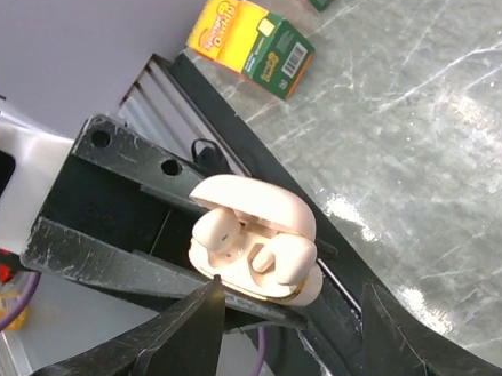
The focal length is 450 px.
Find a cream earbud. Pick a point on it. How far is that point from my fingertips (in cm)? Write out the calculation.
Where the fingertips would meet: pixel (290, 292), depth ≈ 14.9 cm
Cream earbud: pixel (292, 253), depth ≈ 15.2 cm
Ahead = object depth - fingertip depth = 15.2 - 14.9 = 0.3 cm
Right of the fingertips ≈ 0.0 cm
Down from the fingertips ≈ -1.3 cm
Total distance = sqrt(ahead^2 + right^2 + down^2) = sqrt(0.3^2 + 0.0^2 + (-1.3)^2) = 1.3 cm
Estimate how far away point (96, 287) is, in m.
0.194
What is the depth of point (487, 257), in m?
0.401
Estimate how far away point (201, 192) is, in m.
0.167
